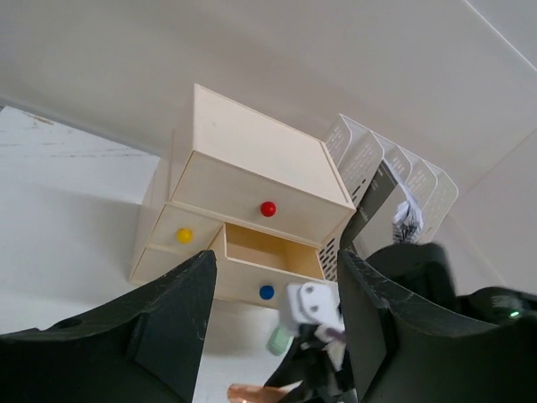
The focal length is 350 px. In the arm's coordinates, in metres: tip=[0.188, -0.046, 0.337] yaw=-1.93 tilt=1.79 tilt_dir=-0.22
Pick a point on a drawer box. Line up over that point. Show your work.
Drawer box: at (260, 170)
Going straight down, the gripper lands: below the image
Offset right in the image: about 0.025 m
Offset up in the image: about 0.250 m
Image right, in the arm's axes = (cos(yaw), sin(yaw)) = (cos(-1.93), sin(-1.93)) = (-0.352, -0.936)
Image up, in the arm's axes = (-sin(yaw), cos(yaw)) = (0.936, -0.352)
Move = offset right * image right + offset up * image up = 0.025 * (-0.352, -0.936) + 0.250 * (0.936, -0.352) = (0.225, -0.111) m
New position = tip + move = (0.188, -0.046) + (0.225, -0.111) = (0.413, -0.157) m
Distance to move = sqrt(0.225^2 + (-0.111)^2) = 0.251 m
Lined up already (within 0.02 m)? 0.251 >= 0.02, so no
